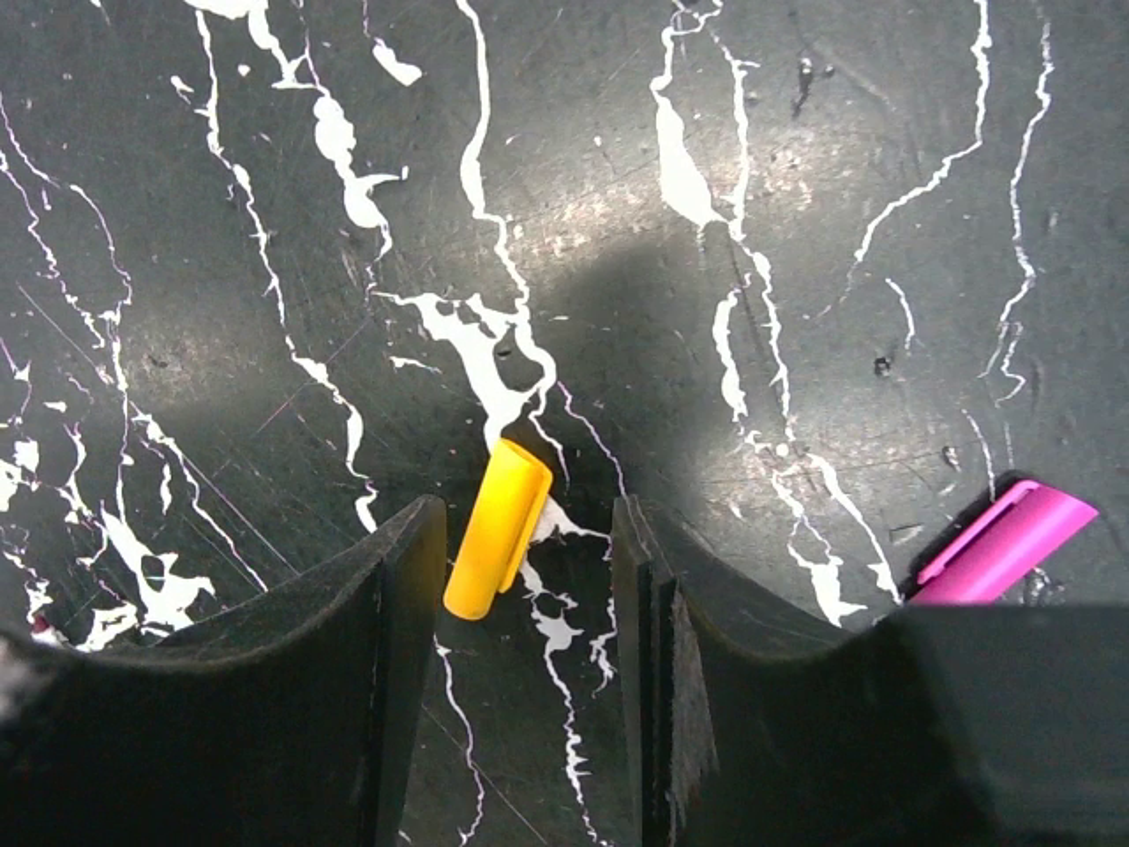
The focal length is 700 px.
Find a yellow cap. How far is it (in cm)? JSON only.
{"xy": [498, 526], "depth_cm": 15.4}
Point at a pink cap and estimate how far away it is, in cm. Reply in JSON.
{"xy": [1006, 546], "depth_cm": 14.7}
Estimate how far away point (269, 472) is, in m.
0.165
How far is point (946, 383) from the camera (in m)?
0.150
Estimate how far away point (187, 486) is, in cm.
16.7
